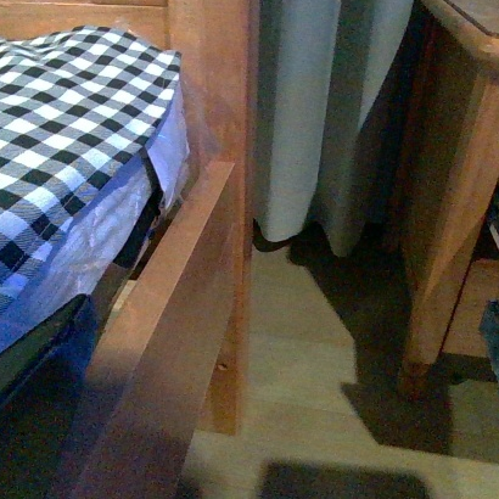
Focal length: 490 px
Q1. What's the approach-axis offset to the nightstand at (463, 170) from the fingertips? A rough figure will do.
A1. Approximately 14 inches.

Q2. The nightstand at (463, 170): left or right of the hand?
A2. Right.

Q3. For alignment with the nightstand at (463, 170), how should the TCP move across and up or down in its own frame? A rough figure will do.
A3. Right: 8 inches, down: 5 inches.

